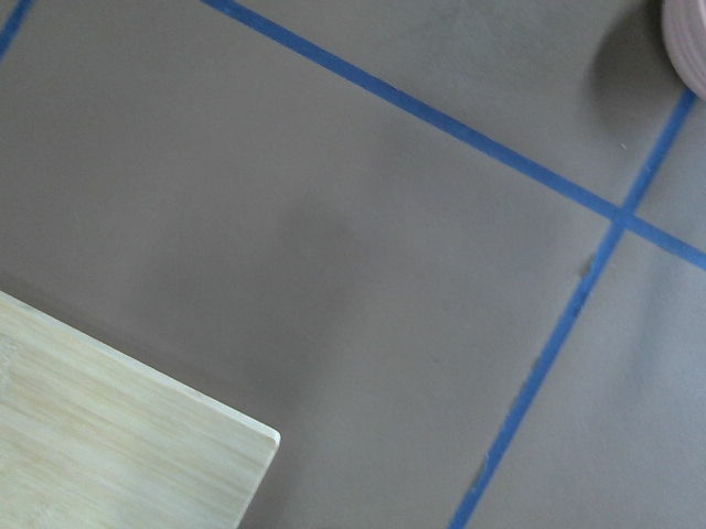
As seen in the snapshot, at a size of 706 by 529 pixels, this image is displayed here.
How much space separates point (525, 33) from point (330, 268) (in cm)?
19.8

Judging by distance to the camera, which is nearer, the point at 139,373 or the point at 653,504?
the point at 139,373

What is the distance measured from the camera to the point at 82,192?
32.3cm

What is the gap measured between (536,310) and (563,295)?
0.020m

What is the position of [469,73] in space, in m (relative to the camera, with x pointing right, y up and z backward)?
(0.074, 0.123, -0.330)

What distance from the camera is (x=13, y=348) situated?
0.307 m

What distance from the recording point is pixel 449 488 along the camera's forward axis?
0.330 meters

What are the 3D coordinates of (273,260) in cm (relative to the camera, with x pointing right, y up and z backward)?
(-5.2, 0.1, -32.7)

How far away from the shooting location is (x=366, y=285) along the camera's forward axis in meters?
0.328

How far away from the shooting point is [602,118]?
0.333 m

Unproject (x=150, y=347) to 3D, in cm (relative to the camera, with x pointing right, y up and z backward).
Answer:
(-12.9, -5.4, -32.4)

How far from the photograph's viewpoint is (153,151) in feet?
1.065

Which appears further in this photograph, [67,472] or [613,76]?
[613,76]

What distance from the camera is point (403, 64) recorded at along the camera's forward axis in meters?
0.329

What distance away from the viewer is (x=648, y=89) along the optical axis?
1.094ft

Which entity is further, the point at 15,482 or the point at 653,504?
the point at 653,504

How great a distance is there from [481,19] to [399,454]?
28.7cm

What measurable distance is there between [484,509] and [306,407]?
0.439ft

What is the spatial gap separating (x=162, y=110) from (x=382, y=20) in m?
0.152

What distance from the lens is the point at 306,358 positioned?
1.073 feet

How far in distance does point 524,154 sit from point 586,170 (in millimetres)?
42
